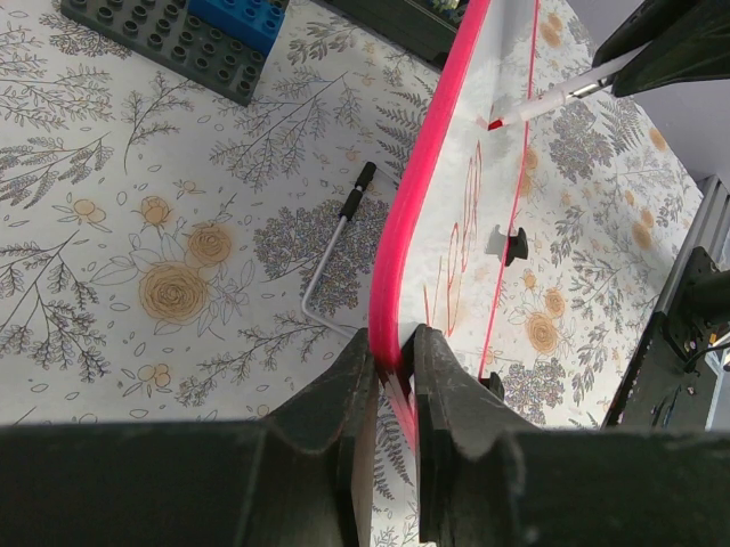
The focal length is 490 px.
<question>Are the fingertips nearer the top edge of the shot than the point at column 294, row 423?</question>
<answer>yes</answer>
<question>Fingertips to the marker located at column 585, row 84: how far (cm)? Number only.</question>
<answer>14.6</answer>
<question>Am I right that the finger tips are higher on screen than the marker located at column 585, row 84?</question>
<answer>no</answer>
